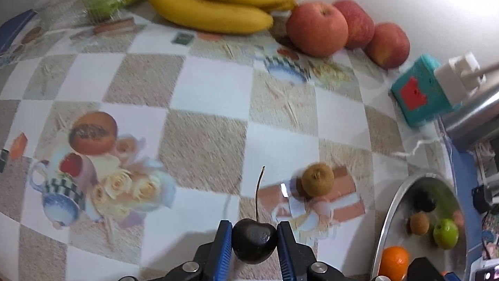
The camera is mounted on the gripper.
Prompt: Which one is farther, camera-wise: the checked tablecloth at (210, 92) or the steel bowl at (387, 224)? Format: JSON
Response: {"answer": "checked tablecloth"}

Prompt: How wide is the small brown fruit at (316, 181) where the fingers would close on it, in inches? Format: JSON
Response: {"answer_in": 1.0}

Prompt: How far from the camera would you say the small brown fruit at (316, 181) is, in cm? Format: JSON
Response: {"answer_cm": 14.9}

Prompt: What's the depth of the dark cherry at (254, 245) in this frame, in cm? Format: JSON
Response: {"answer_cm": 11.0}

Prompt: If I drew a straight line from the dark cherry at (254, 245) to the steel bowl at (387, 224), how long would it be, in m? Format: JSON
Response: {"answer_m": 0.112}

